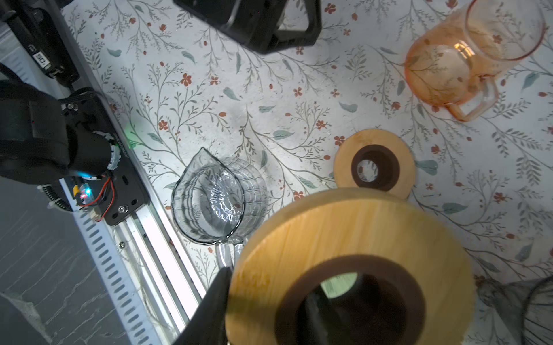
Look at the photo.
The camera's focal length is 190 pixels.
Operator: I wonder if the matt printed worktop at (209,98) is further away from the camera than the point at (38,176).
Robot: Yes
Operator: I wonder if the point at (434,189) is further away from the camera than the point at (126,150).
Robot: No
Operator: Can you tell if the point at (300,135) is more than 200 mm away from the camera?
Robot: Yes
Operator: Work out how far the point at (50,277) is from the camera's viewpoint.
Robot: 296 mm
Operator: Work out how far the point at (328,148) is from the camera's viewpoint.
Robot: 283 mm
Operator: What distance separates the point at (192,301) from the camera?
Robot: 278 mm
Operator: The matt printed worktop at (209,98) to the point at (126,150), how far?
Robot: 154 mm
